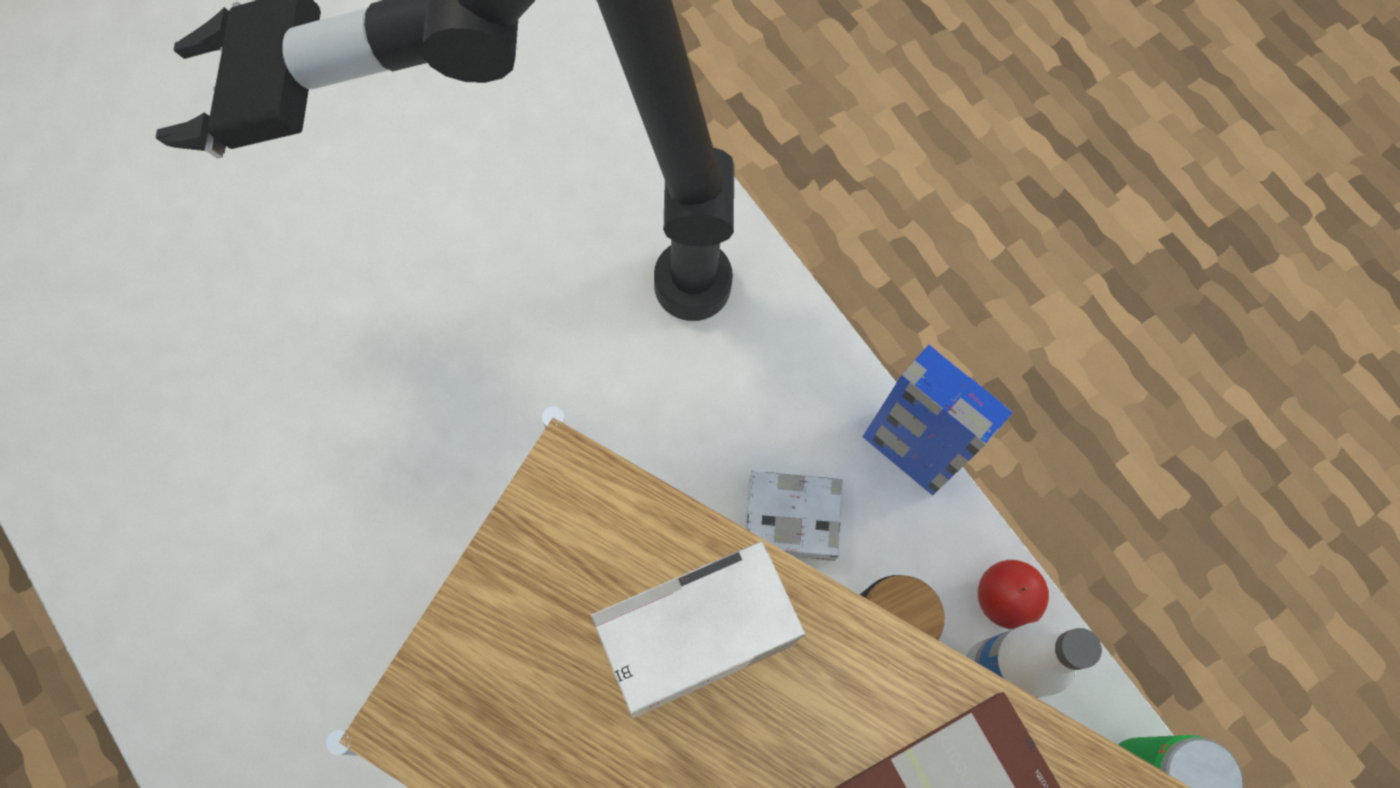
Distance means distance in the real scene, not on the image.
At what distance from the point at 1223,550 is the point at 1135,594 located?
164 millimetres

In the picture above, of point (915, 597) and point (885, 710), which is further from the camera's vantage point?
point (915, 597)

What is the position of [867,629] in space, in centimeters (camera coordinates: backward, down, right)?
(-72.3, 15.2, 10.8)

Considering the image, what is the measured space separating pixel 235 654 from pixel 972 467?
1.15m

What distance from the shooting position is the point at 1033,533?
1.76m

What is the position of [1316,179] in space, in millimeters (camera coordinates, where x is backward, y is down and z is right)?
(-1975, -377, 1085)

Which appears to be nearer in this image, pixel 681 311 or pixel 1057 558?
pixel 681 311

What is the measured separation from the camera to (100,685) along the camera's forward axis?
103.2 cm

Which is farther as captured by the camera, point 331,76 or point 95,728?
point 95,728

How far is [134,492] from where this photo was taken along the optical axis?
42.84 inches

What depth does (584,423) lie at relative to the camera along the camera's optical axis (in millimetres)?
1126

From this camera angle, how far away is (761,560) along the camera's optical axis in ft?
2.16

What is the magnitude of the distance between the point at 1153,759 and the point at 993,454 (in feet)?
2.90

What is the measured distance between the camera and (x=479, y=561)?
2.386ft

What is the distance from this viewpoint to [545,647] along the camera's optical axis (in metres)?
0.71

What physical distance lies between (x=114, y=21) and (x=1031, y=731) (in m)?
1.20

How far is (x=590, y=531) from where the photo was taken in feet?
2.42
